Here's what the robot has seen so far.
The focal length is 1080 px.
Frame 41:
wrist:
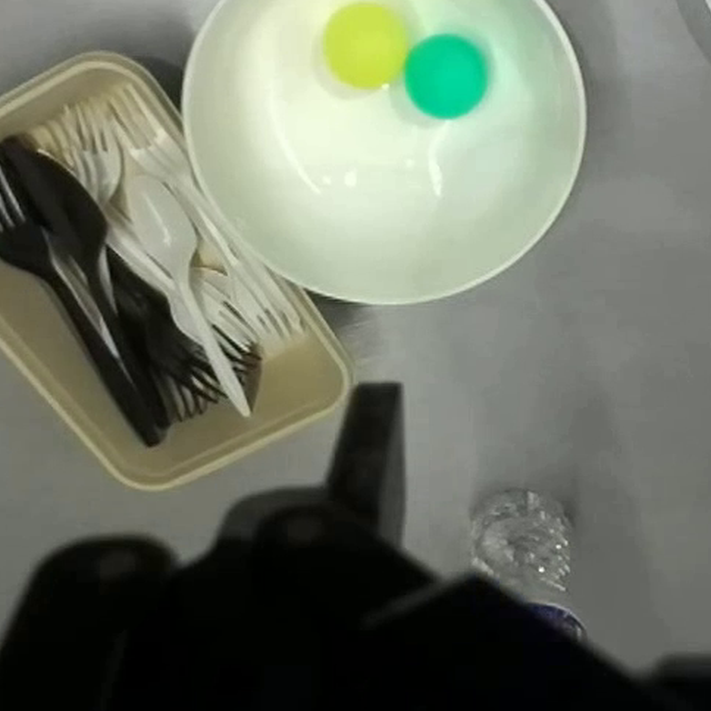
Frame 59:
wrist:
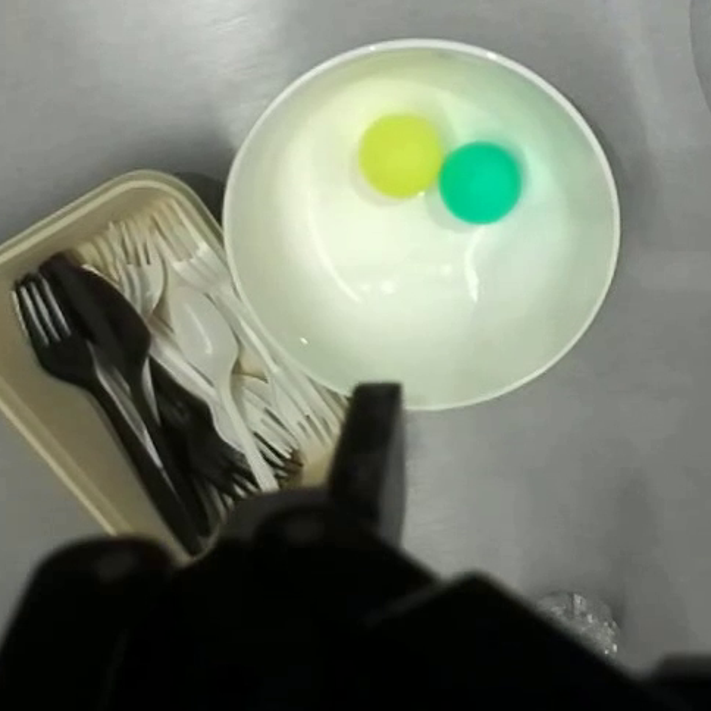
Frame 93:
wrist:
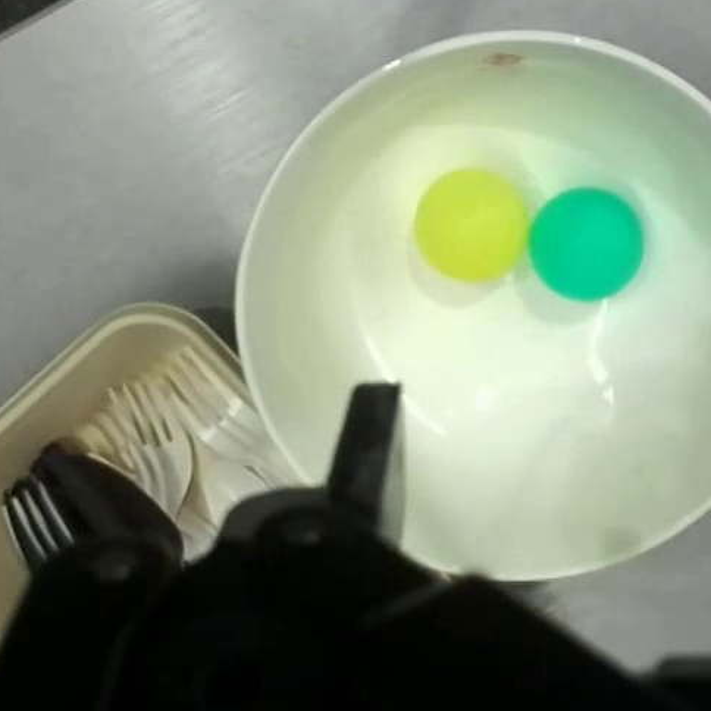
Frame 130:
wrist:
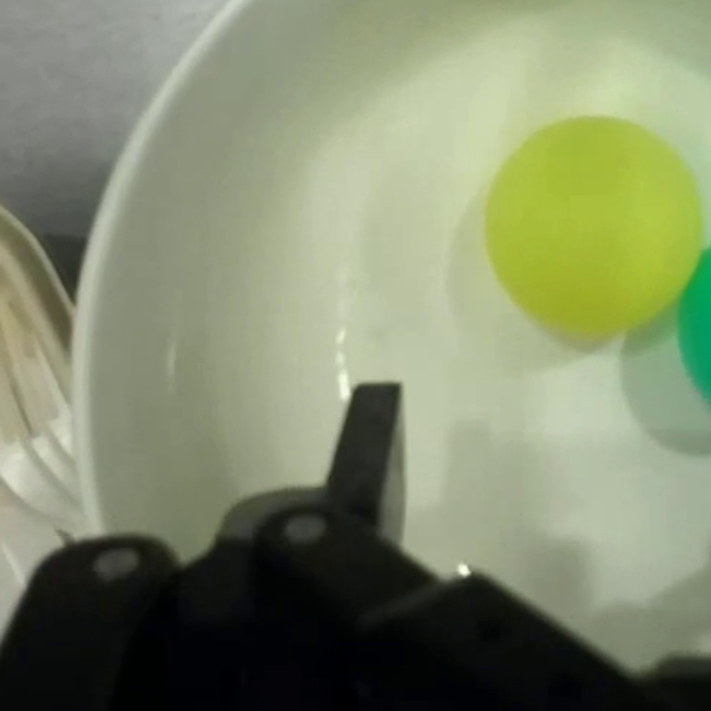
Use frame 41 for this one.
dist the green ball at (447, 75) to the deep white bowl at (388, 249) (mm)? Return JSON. {"result_mm": 92}
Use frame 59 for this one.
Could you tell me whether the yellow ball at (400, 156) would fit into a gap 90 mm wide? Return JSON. {"result": true}
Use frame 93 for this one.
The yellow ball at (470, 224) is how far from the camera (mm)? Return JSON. {"result_mm": 366}
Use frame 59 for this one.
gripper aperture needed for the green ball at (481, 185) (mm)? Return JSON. {"result_mm": 40}
